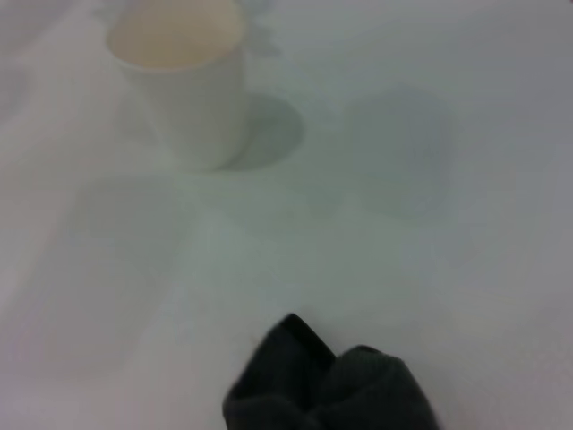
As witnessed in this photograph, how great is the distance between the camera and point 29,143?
36.5cm

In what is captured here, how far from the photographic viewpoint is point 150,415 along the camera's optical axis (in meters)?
0.25

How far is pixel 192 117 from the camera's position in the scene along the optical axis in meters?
0.29

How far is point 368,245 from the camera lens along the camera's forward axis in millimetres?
294

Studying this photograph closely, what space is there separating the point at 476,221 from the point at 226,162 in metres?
0.15

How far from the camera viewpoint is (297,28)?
418 mm

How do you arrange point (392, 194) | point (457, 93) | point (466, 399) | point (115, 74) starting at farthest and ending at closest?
point (115, 74) > point (457, 93) > point (392, 194) > point (466, 399)

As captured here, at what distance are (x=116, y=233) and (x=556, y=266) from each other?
0.780ft

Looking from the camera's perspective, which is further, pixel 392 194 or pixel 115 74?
pixel 115 74

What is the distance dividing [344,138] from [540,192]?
11.8cm

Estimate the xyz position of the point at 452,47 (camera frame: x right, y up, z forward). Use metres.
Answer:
(0.113, 0.120, 0.387)

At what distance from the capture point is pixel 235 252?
29.8cm

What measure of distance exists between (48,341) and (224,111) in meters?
0.15

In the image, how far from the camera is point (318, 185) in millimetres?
322

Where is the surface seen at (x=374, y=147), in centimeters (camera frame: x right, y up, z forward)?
(5.1, 4.3, 33.8)

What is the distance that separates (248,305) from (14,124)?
22.6 centimetres

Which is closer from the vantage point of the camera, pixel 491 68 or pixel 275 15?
pixel 491 68

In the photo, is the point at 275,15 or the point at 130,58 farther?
the point at 275,15

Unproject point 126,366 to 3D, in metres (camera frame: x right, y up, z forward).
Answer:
(-0.079, -0.072, 0.261)

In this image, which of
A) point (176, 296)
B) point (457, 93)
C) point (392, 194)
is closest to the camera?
point (176, 296)

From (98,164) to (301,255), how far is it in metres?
0.15

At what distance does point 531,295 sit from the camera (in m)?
0.27

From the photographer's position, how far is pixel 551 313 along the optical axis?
263 millimetres
